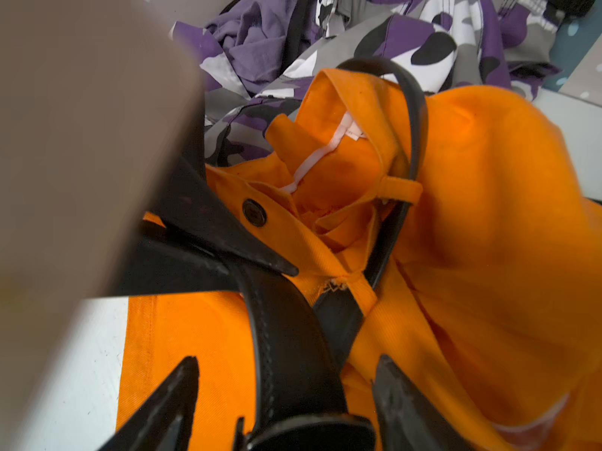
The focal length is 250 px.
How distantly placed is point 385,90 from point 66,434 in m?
0.351

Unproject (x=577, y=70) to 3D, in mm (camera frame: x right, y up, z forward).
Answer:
(370, 195, 361)

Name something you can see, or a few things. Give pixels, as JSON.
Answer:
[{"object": "button", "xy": [253, 213]}]

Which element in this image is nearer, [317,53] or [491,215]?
[491,215]

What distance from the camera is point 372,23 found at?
0.300m

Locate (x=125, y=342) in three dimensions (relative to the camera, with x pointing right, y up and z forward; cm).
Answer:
(-16.2, -10.1, 22.5)

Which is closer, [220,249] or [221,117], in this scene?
[220,249]

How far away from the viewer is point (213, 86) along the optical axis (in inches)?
13.14

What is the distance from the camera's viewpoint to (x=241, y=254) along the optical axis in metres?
0.096

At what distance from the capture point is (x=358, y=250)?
145mm

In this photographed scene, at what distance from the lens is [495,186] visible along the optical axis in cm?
14.6

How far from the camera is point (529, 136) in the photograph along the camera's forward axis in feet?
0.456

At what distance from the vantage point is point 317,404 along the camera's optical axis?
3.15 inches

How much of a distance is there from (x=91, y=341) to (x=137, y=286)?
0.775ft

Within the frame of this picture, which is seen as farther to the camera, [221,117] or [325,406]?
[221,117]

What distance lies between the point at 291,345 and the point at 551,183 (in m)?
0.143

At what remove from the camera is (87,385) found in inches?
8.42

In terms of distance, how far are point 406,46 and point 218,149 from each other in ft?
0.716
